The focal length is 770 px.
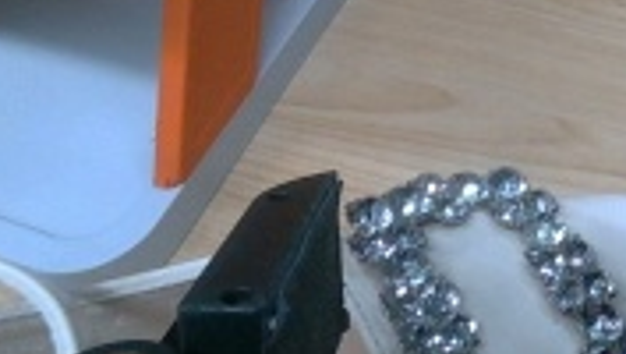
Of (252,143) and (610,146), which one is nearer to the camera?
(610,146)

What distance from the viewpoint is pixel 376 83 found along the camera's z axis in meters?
0.219

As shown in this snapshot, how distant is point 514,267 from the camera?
0.132 metres

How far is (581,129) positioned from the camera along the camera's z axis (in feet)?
0.637

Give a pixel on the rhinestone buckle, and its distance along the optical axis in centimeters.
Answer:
[500,309], 12.5 centimeters

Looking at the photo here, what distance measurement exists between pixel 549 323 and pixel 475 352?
15mm

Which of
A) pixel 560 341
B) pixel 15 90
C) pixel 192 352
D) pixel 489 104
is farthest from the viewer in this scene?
pixel 15 90

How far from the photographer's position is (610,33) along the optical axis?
8.38 inches

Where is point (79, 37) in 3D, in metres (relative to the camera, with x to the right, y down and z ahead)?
(-0.066, -0.041, 0.240)

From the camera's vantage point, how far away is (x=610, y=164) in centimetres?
18.6

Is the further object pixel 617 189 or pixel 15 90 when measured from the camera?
pixel 15 90

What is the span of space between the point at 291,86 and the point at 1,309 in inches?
4.43

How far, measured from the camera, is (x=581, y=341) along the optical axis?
0.402 feet

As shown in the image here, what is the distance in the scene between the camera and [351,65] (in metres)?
0.225

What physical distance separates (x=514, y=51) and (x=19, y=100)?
0.454ft

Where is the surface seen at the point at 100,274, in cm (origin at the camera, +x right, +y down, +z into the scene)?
(-4.7, 2.3, 18.7)

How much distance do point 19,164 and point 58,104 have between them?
21 millimetres

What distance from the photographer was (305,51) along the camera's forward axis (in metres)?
0.229
